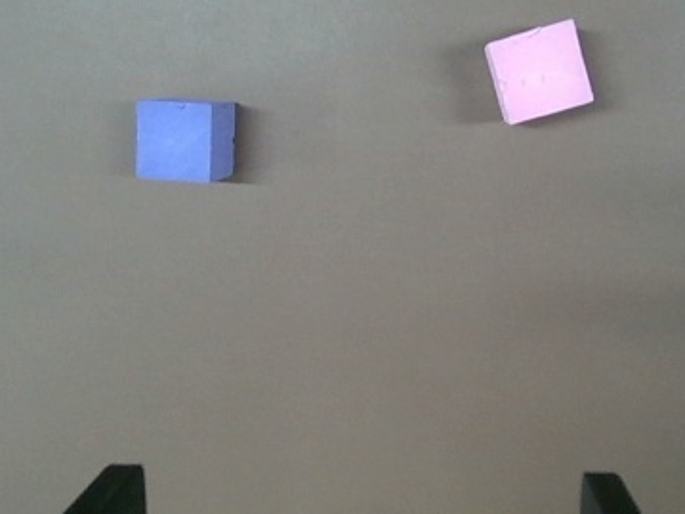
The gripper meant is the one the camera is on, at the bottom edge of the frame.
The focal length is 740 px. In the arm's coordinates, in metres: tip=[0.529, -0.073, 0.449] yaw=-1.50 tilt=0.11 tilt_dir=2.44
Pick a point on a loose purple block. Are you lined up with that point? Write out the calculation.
Loose purple block: at (184, 138)
Spot straight below the gripper: (440, 215)
Gap right in the image ≈ -0.191 m
Gap up in the image ≈ 0.068 m
Image right, in the arm's axes = (cos(yaw), sin(yaw)) = (cos(-1.50), sin(-1.50)) = (0.071, -0.997)
Image up, in the arm's axes = (-sin(yaw), cos(yaw)) = (0.997, 0.071)
Move = gap right · image right + gap up · image up = -0.191 · (0.071, -0.997) + 0.068 · (0.997, 0.071) = (0.054, 0.195) m
New position = tip + move = (0.529, -0.073) + (0.054, 0.195) = (0.583, 0.122) m
Distance to move = √(0.054² + 0.195²) = 0.202 m
Lined up (within 0.02 m)? 0.202 ≥ 0.02, so no
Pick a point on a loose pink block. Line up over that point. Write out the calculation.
Loose pink block: at (540, 71)
Spot straight below the gripper: (440, 215)
Gap right in the image ≈ 0.074 m
Gap up in the image ≈ 0.111 m
Image right, in the arm's axes = (cos(yaw), sin(yaw)) = (cos(-1.50), sin(-1.50)) = (0.071, -0.997)
Image up, in the arm's axes = (-sin(yaw), cos(yaw)) = (0.997, 0.071)
Move = gap right · image right + gap up · image up = 0.074 · (0.071, -0.997) + 0.111 · (0.997, 0.071) = (0.116, -0.066) m
New position = tip + move = (0.529, -0.073) + (0.116, -0.066) = (0.645, -0.139) m
Distance to move = √(0.116² + (-0.066)²) = 0.133 m
Lined up before moving (within 0.02 m)? 0.133 ≥ 0.02, so no
